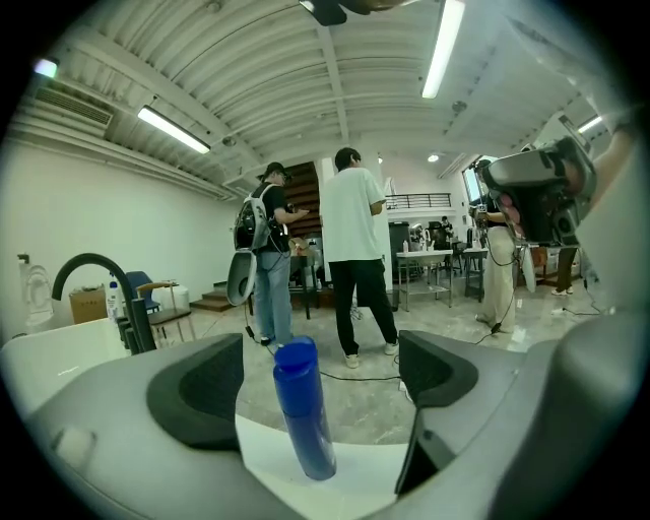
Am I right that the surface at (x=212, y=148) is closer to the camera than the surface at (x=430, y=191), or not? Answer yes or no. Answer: Yes
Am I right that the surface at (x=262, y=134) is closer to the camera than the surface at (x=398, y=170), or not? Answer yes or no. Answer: Yes
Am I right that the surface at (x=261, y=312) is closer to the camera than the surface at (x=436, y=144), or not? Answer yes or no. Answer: Yes
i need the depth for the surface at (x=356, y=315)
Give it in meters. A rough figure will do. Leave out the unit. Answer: 1.9
